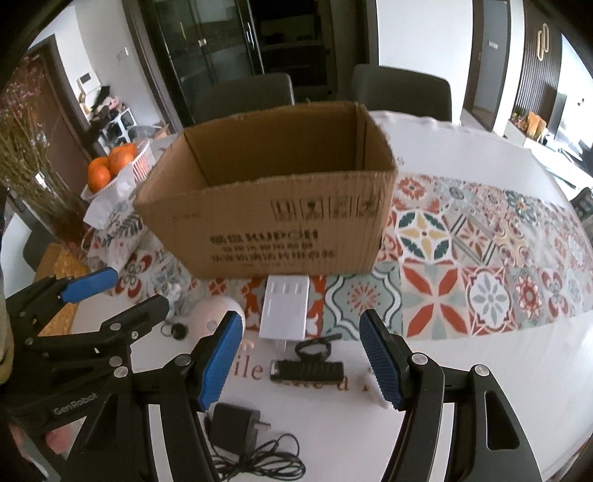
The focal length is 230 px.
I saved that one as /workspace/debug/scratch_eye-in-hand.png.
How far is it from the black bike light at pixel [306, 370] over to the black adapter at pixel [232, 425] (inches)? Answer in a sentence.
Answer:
The segment joining the black bike light at pixel [306, 370] and the black adapter at pixel [232, 425] has a length of 3.7 inches.
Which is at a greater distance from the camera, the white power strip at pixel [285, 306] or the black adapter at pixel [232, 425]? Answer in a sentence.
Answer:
Ranking the white power strip at pixel [285, 306] and the black adapter at pixel [232, 425] by depth, the farther comes out as the white power strip.
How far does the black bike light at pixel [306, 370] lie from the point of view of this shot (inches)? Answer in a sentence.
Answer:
The depth of the black bike light at pixel [306, 370] is 7.6 inches.
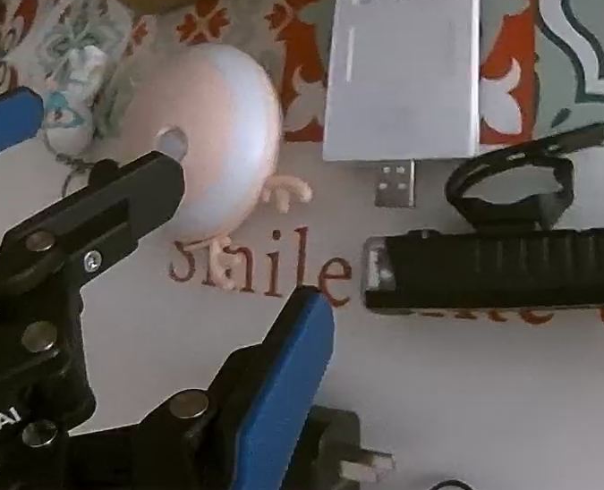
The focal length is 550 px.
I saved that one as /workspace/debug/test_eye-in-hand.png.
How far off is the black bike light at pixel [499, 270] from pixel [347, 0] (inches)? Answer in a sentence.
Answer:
The black bike light at pixel [499, 270] lies at a distance from pixel [347, 0] of about 4.0 inches.
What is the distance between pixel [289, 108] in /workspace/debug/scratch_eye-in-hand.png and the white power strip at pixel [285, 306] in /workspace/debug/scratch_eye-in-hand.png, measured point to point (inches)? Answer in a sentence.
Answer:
The Euclidean distance from pixel [289, 108] in /workspace/debug/scratch_eye-in-hand.png to the white power strip at pixel [285, 306] in /workspace/debug/scratch_eye-in-hand.png measures 9.0 inches.
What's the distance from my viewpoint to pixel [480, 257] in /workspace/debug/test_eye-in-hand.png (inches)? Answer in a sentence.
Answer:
From the lens, pixel [480, 257] in /workspace/debug/test_eye-in-hand.png is about 5.4 inches away.
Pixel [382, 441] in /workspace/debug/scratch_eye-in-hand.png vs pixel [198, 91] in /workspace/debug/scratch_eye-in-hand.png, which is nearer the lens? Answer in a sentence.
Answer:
Of pixel [382, 441] in /workspace/debug/scratch_eye-in-hand.png and pixel [198, 91] in /workspace/debug/scratch_eye-in-hand.png, the lower depth value goes to pixel [382, 441] in /workspace/debug/scratch_eye-in-hand.png.
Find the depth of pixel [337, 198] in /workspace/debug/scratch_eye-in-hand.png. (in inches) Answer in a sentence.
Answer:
From where the picture was taken, pixel [337, 198] in /workspace/debug/scratch_eye-in-hand.png is about 6.3 inches away.
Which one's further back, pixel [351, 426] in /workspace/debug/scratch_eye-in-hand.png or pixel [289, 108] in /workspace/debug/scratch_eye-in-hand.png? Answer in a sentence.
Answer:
Measured from the camera, the farther of pixel [351, 426] in /workspace/debug/scratch_eye-in-hand.png and pixel [289, 108] in /workspace/debug/scratch_eye-in-hand.png is pixel [289, 108] in /workspace/debug/scratch_eye-in-hand.png.
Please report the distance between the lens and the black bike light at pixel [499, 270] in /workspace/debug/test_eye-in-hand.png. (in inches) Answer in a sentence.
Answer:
In camera coordinates, the black bike light at pixel [499, 270] in /workspace/debug/test_eye-in-hand.png has a depth of 5.3 inches.
